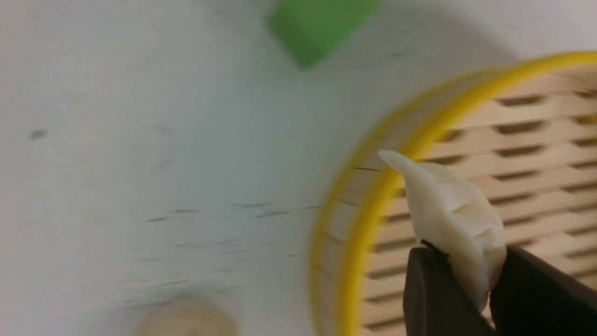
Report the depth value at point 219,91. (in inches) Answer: 8.3 inches
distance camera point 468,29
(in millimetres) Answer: 240 millimetres
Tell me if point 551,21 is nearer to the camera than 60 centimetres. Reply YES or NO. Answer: YES
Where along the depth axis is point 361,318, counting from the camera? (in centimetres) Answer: 20.7 centimetres
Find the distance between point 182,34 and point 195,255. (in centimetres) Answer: 10.9 centimetres
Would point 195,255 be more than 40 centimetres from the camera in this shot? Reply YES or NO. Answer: NO
